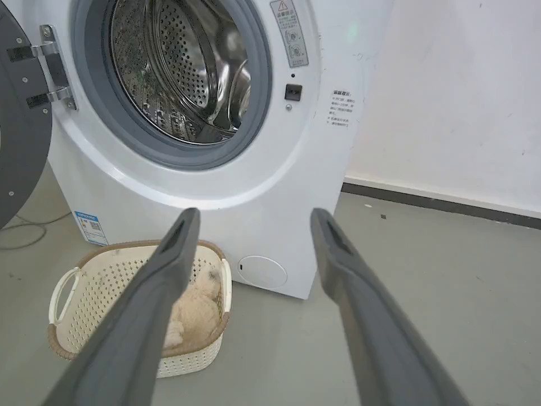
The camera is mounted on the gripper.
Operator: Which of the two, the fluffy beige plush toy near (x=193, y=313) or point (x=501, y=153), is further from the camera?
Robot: Point (x=501, y=153)
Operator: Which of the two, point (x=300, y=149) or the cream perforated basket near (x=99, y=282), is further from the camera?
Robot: The cream perforated basket near (x=99, y=282)
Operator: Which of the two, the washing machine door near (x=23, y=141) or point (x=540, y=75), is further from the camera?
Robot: Point (x=540, y=75)
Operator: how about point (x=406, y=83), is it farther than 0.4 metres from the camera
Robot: Yes
